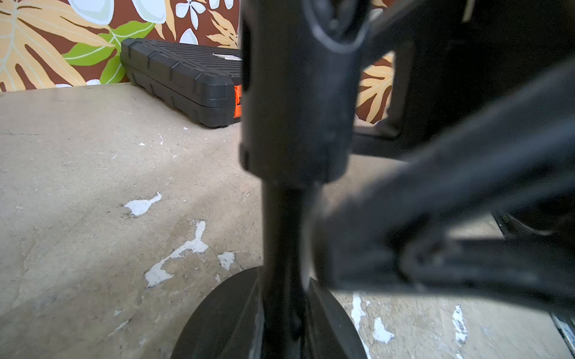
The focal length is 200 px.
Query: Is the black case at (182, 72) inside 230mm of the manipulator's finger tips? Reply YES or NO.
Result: NO
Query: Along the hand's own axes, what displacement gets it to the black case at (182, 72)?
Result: 158mm left / 82mm up / 282mm forward
